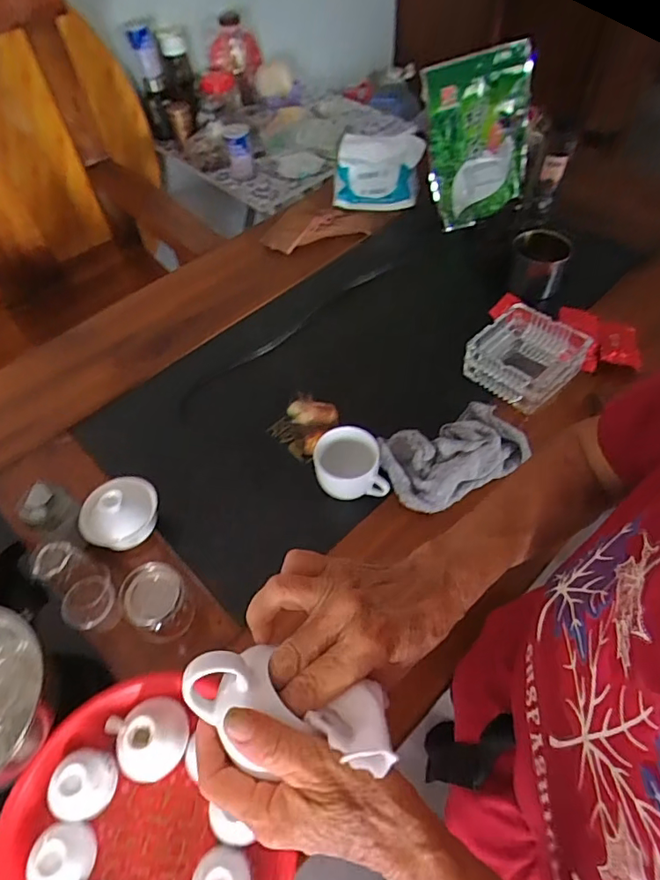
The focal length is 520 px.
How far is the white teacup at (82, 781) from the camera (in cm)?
47.4
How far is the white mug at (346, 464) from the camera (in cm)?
64.2
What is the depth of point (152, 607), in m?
0.53
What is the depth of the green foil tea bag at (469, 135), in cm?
92.2
